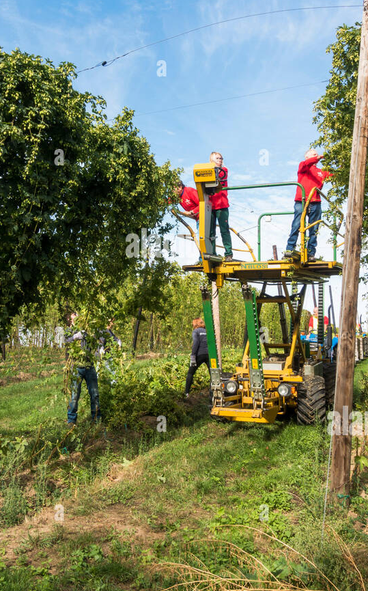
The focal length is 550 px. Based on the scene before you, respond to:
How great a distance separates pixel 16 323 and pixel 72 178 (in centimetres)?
1298

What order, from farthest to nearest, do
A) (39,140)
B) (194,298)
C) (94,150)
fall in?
(194,298)
(94,150)
(39,140)

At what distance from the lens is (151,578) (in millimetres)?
4964

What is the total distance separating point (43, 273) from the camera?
811 cm

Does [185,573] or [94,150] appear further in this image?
[94,150]

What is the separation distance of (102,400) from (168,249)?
123 inches

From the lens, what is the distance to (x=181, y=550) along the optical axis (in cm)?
548

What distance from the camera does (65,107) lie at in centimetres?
745

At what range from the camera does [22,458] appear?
7771 mm

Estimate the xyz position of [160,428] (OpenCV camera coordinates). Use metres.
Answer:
(-0.44, 2.43, 10.07)

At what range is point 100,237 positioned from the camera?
897cm

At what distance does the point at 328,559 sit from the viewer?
4.68 metres

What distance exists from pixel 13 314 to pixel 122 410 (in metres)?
3.31

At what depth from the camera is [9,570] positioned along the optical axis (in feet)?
16.5

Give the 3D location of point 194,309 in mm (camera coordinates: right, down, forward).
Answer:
(581, 769, 30164)

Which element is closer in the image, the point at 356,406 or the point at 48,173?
the point at 48,173

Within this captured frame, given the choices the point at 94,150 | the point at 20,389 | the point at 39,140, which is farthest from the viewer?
the point at 20,389

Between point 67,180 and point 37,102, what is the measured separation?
1113 millimetres

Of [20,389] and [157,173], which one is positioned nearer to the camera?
[157,173]

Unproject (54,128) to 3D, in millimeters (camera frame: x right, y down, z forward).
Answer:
(-1835, -2356, 7598)

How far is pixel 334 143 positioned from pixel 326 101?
1000 millimetres

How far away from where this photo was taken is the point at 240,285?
9593 mm

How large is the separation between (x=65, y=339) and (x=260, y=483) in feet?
12.5
